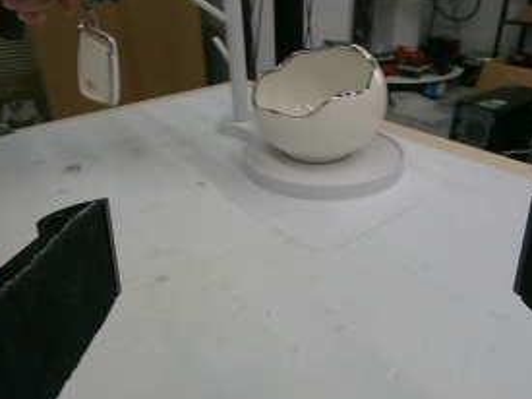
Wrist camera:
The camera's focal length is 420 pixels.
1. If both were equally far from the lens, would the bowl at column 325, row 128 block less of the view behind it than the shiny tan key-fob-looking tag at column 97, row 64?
No
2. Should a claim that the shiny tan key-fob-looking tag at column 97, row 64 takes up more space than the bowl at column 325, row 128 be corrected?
Yes
